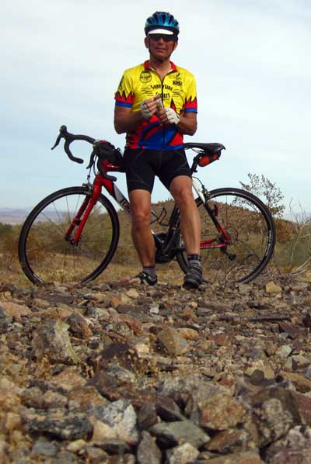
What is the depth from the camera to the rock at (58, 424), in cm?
241.4
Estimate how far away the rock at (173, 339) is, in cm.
395.1
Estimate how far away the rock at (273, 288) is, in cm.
676.6
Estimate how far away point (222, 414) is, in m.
2.502
